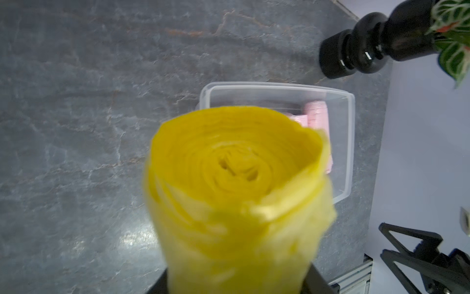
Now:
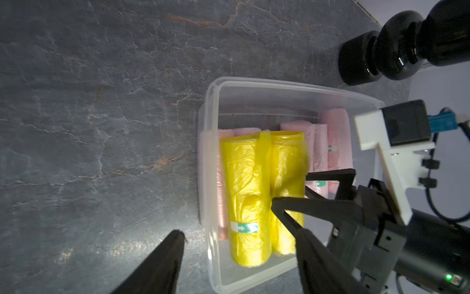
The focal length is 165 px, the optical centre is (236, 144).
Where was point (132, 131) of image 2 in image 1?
[142, 127]
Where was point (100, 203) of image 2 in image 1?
[120, 186]
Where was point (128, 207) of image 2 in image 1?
[142, 188]
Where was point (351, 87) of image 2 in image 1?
[331, 81]
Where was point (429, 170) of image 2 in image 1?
moved
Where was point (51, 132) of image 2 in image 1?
[80, 130]
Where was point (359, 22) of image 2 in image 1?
[338, 20]
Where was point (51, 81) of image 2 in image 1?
[78, 90]
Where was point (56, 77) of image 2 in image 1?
[82, 87]
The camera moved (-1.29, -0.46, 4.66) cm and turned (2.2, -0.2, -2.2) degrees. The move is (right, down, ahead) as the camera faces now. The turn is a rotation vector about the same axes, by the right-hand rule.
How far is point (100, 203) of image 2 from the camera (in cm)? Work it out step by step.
In image 1: (120, 186)
Lens distortion: small
With the camera's turn undone = (120, 186) rotated by (-2.2, 0.2, 2.2) degrees = (118, 188)
Disparity in x = 118 - 100 = 18 px
Pixels from centre = 118 - 236 = -118 px
Depth = (focal length × move right - pixels from centre × move ahead) / disparity = (165 × (-1.29) - (-118) × 4.66) / 18 = (-212.85 - (-549.88)) / 18 = 337.03 / 18 = 18.7 cm
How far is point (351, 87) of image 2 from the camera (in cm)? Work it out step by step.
In image 1: (331, 81)
Lens distortion: small
With the camera's turn undone = (331, 81) rotated by (-2.2, 0.2, 2.2) degrees = (333, 92)
Disparity in x = 333 - 351 = -18 px
Pixels from centre = 333 - 236 = 97 px
Depth = (focal length × move right - pixels from centre × move ahead) / disparity = (165 × (-1.29) - 97 × 4.66) / (-18) = (-212.85 - 452.02) / (-18) = -664.87 / (-18) = 36.9 cm
